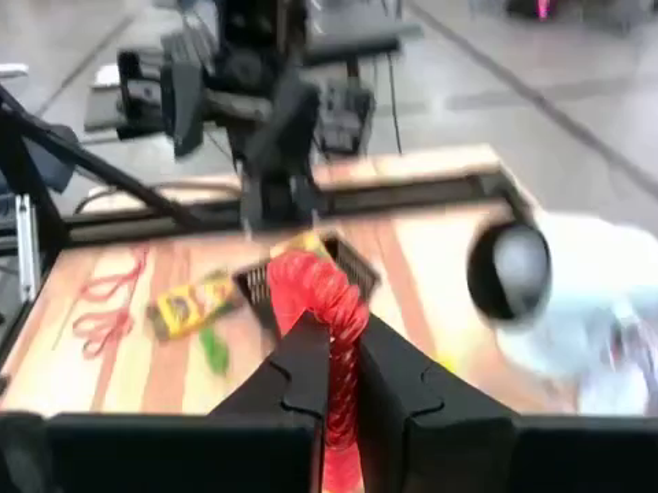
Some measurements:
### Depth estimate for point x=539, y=129, please.
2.816 m

### Tell me the distance between point x=40, y=229 and point x=539, y=129.
2.851 m

### For this image, is point x=572, y=167 less than 1 m away from the camera?
no

### I need to know: is point x=255, y=348 nearer the camera than point x=40, y=229 is?
yes

### Identify the one closer to the camera: point x=544, y=95 or point x=23, y=336.
point x=23, y=336

### Is the separation between point x=289, y=303 and the camera under 0.22 m?
yes

### Please compute the straight-line distance between point x=23, y=336 and point x=289, y=303.
0.598 m

